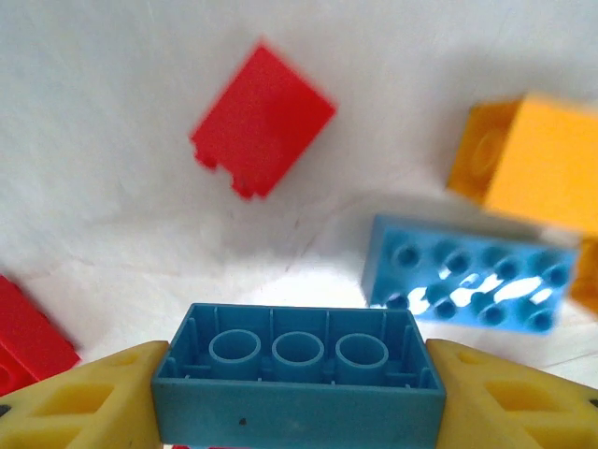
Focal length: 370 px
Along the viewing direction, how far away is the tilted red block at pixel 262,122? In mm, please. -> Depth: 114 millimetres.
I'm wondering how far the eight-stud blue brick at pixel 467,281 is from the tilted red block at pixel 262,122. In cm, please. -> Estimated: 8.4 centimetres.
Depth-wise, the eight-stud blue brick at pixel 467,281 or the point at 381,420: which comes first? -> The point at 381,420, I think.
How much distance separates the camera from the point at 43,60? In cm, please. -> 12.7 centimetres, roughly.
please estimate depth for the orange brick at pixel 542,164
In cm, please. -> 9.8 centimetres, roughly.
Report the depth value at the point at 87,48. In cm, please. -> I'd say 12.5 centimetres.
